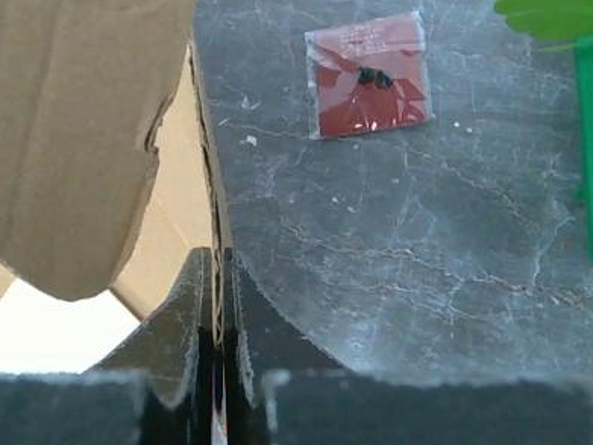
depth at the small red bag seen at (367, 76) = 34.5 cm.
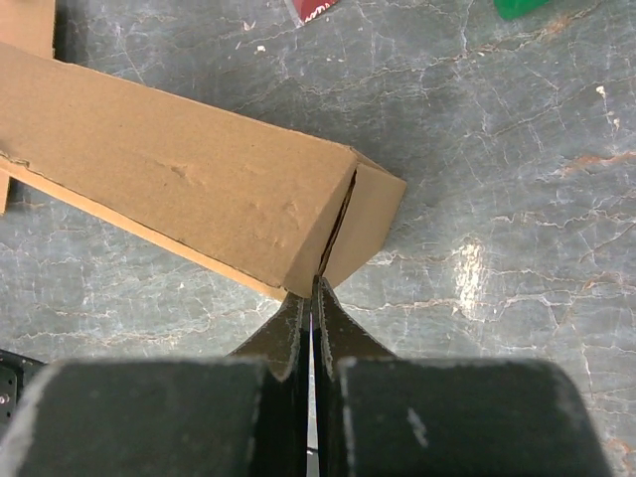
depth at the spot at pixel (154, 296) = 39.2 cm.
